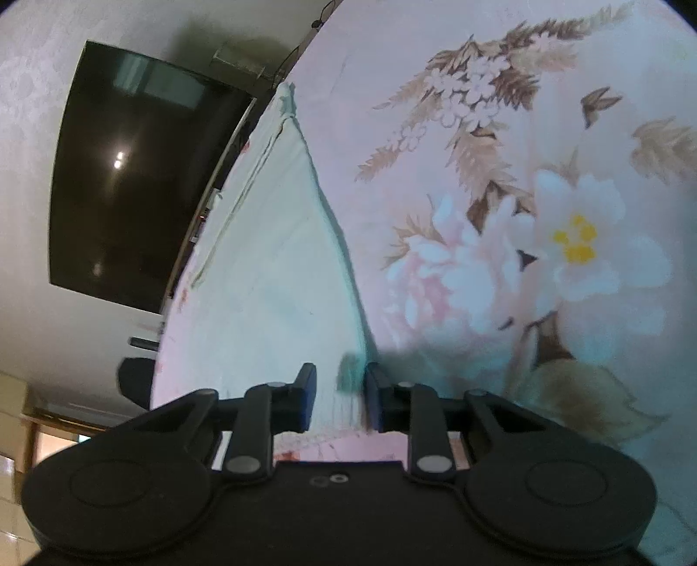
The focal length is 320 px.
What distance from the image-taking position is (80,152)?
0.82 metres

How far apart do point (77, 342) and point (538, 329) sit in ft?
8.82

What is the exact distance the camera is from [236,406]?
0.09 meters

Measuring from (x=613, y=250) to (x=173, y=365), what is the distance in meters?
0.70

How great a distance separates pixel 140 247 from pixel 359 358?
140.1 cm

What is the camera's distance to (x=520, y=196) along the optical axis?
96mm

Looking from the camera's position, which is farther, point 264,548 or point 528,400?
point 528,400

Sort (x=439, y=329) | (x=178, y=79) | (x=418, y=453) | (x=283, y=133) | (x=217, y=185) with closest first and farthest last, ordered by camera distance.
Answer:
(x=418, y=453)
(x=439, y=329)
(x=283, y=133)
(x=178, y=79)
(x=217, y=185)

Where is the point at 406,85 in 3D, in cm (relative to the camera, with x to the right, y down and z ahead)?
(4.2, -13.4, 17.2)

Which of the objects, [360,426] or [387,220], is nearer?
[360,426]

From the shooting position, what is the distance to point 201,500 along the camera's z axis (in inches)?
1.71

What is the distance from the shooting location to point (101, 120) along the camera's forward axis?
77.5 centimetres

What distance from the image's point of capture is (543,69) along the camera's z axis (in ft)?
0.30

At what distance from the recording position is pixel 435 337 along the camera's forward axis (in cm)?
11.7

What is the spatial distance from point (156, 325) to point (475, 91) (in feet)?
7.31

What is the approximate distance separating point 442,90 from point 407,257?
98 mm

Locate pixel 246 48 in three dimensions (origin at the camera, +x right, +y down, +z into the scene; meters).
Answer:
(-0.353, -0.941, 0.925)

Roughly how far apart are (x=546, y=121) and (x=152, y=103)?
1.16 meters

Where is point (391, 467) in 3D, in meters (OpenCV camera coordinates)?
(0.010, 0.033, 0.057)

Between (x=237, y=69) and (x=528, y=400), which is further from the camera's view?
(x=237, y=69)

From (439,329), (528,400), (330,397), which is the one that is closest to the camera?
(528,400)

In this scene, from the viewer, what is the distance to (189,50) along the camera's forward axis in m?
0.87

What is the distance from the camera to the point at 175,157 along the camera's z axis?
3.238 feet
